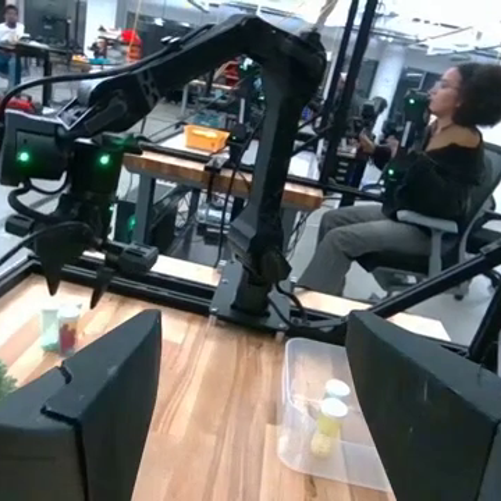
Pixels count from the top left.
Q: State the distance between the gripper fingertips and the small bottle located at (x=334, y=409). Tell me briefly.
A: Close to 39.0 centimetres.
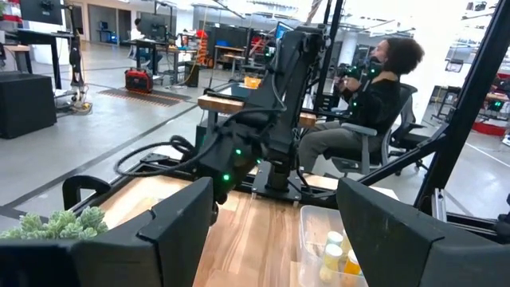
Q: State the distance between the gripper fingertips and the white cap located at (x=333, y=250). Tell me briefly.
A: Close to 36.4 centimetres.
